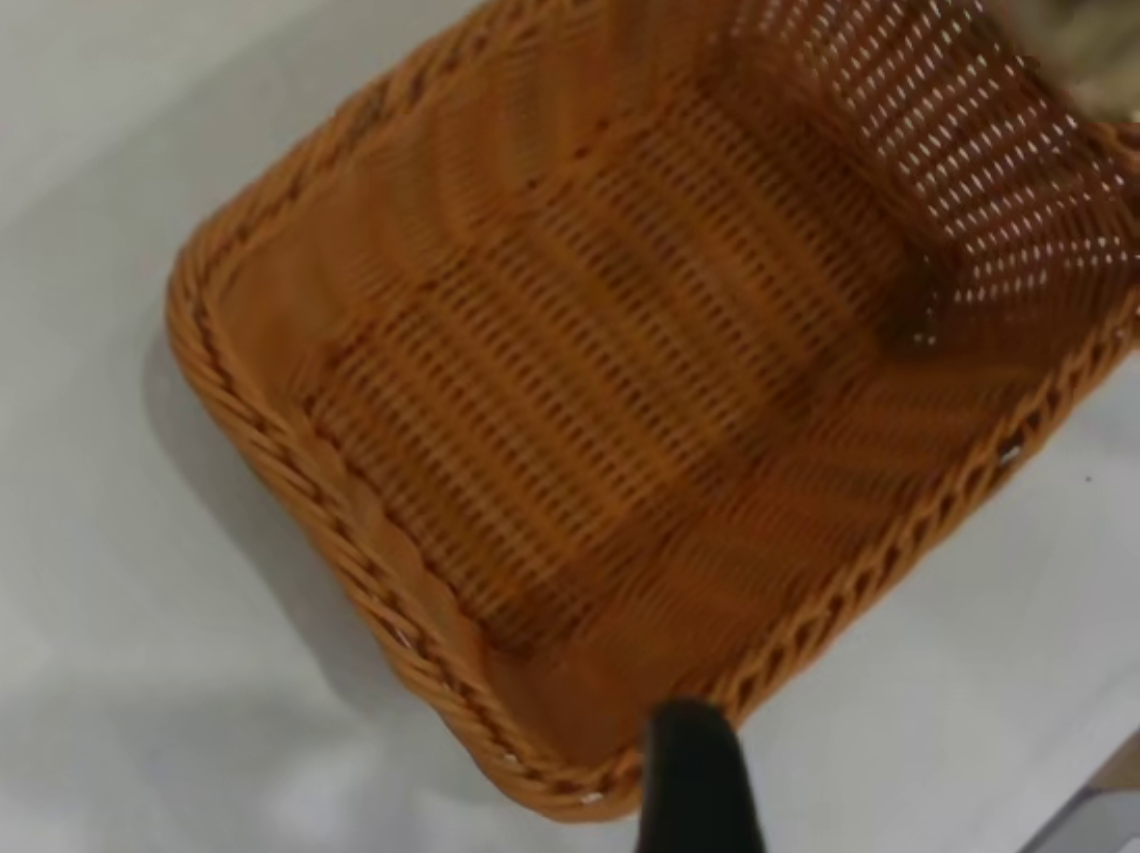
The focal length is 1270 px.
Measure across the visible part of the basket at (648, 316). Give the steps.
Actual size: about 20.7 cm
Opposite edges: (441, 36), (902, 573)
Size in pixels = sqrt((902 - 441)^2 + (573 - 36)^2) = 708 px
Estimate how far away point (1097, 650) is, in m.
0.486
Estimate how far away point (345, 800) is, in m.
0.416
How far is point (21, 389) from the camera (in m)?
0.415
